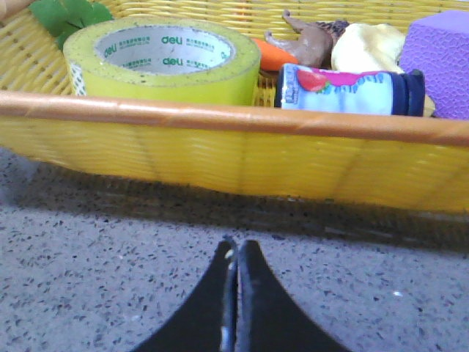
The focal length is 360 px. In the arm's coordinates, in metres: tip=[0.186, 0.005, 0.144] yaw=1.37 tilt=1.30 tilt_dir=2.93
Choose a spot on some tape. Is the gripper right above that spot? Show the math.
Tape: at (165, 61)
Where the gripper would land: (236, 329)
Offset right in the picture ≈ -0.048 m
Offset up in the picture ≈ 0.177 m
Picture right, in the arm's axes = (cos(yaw), sin(yaw)) = (cos(1.37), sin(1.37)) = (0.199, 0.980)
Picture up, in the arm's axes = (-sin(yaw), cos(yaw)) = (-0.980, 0.199)
Move = offset right · picture right + offset up · picture up = -0.048 · (0.199, 0.980) + 0.177 · (-0.980, 0.199) = (-0.183, -0.012) m
New position = tip + move = (0.186, 0.005) + (-0.183, -0.012) = (0.003, -0.007) m
Length of the move = √((-0.183)² + (-0.012)²) = 0.183 m
Lined up (within 0.02 m)? 0.183 ≥ 0.02, so no
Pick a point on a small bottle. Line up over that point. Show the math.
Small bottle: at (348, 89)
Where the gripper would land: (236, 329)
Offset right in the picture ≈ 0.064 m
Offset up in the picture ≈ 0.109 m
Picture right, in the arm's axes = (cos(yaw), sin(yaw)) = (cos(1.37), sin(1.37)) = (0.199, 0.980)
Picture up, in the arm's axes = (-sin(yaw), cos(yaw)) = (-0.980, 0.199)
Move = offset right · picture right + offset up · picture up = 0.064 · (0.199, 0.980) + 0.109 · (-0.980, 0.199) = (-0.094, 0.084) m
New position = tip + move = (0.186, 0.005) + (-0.094, 0.084) = (0.092, 0.089) m
Length of the move = √((-0.094)² + 0.084²) = 0.126 m
Lined up before the move (within 0.02 m)? 0.126 ≥ 0.02, so no
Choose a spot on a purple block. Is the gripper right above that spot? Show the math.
Purple block: at (440, 61)
Where the gripper would land: (236, 329)
Offset right in the picture ≈ 0.140 m
Offset up in the picture ≈ 0.162 m
Picture right, in the arm's axes = (cos(yaw), sin(yaw)) = (cos(1.37), sin(1.37)) = (0.199, 0.980)
Picture up, in the arm's axes = (-sin(yaw), cos(yaw)) = (-0.980, 0.199)
Move = offset right · picture right + offset up · picture up = 0.140 · (0.199, 0.980) + 0.162 · (-0.980, 0.199) = (-0.131, 0.169) m
New position = tip + move = (0.186, 0.005) + (-0.131, 0.169) = (0.055, 0.174) m
Length of the move = √((-0.131)² + 0.169²) = 0.214 m
Lined up (within 0.02 m)? 0.214 ≥ 0.02, so no
